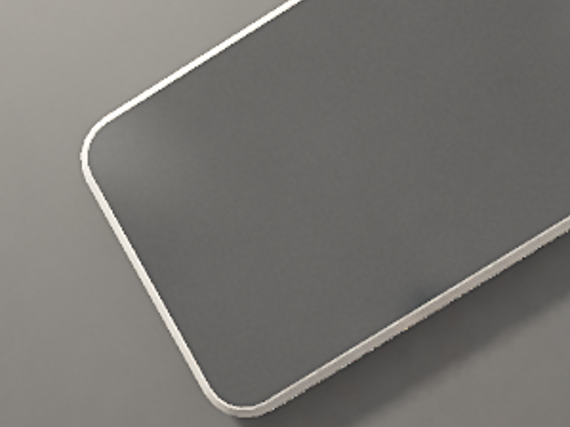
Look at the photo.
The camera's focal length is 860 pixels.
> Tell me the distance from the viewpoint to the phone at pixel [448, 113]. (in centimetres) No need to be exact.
16
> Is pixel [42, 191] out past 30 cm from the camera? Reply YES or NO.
NO.
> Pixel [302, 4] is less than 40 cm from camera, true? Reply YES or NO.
YES.
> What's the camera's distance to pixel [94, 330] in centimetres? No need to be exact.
18
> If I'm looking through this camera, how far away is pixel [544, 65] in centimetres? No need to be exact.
16
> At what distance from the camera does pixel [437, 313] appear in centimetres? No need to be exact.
17
